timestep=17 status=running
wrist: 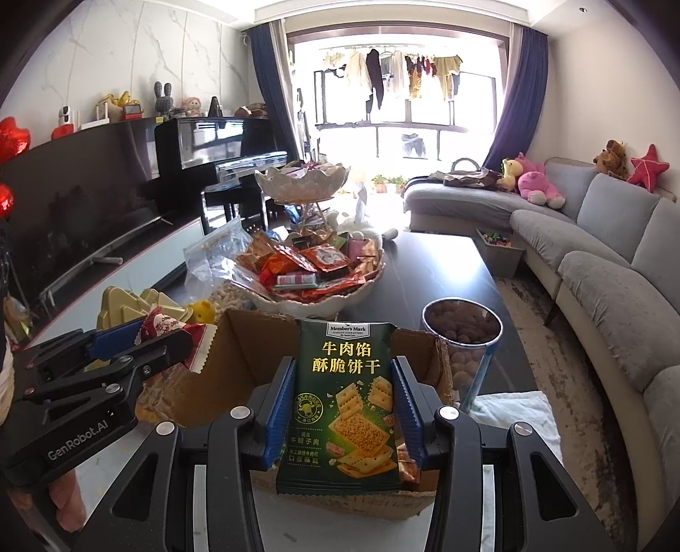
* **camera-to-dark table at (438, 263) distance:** 70.2 cm
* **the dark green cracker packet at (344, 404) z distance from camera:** 10.4 cm
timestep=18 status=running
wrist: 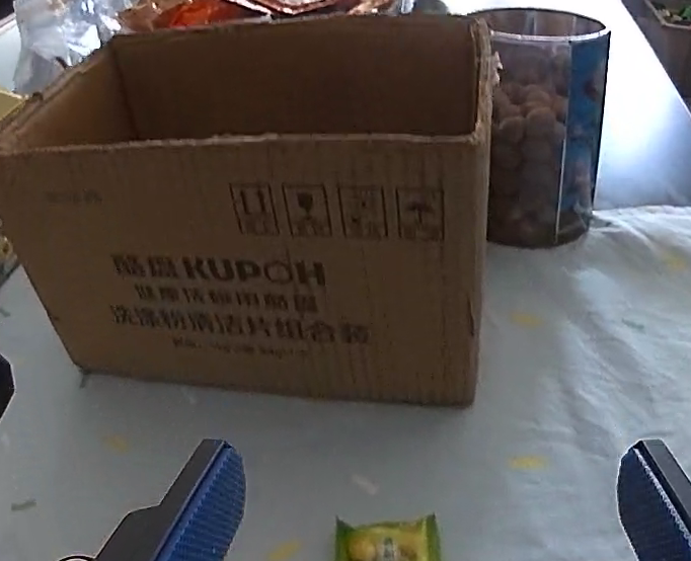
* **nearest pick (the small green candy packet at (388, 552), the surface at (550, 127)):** The small green candy packet at (388, 552)
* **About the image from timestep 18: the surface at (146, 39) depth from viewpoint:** 35.3 cm
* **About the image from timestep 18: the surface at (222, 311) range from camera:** 28.3 cm
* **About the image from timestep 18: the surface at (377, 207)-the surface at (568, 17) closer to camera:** The surface at (377, 207)
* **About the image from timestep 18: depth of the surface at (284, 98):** 36.2 cm
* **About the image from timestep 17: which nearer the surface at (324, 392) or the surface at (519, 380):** The surface at (324, 392)
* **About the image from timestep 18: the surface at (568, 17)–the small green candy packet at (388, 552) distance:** 33.9 cm
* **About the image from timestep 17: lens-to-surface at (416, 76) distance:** 224.8 cm
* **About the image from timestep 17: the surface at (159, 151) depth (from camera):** 124.8 cm
